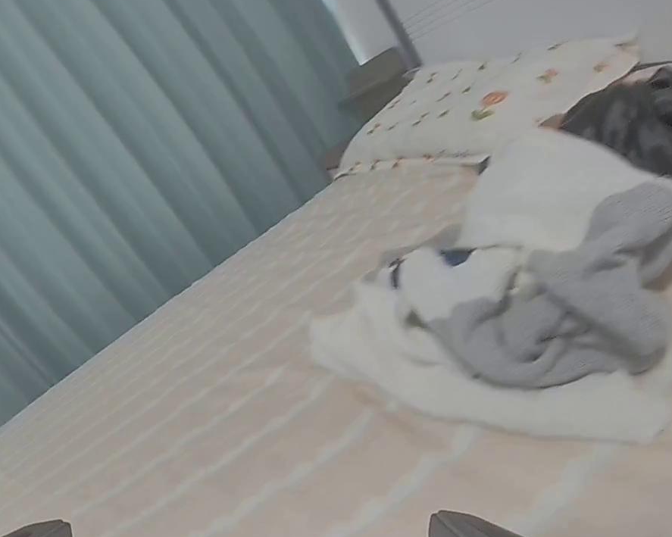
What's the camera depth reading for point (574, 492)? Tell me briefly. Point (574, 492) sits about 19.5 cm away.
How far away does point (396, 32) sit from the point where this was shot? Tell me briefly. Roughly 119.7 cm from the viewpoint.
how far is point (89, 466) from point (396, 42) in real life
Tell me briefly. About 144.2 cm, straight-line.
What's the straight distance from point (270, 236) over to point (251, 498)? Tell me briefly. 81.0 cm
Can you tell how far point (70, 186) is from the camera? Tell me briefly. The depth is 115.2 cm.
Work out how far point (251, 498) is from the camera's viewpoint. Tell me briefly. Depth: 29.5 cm.
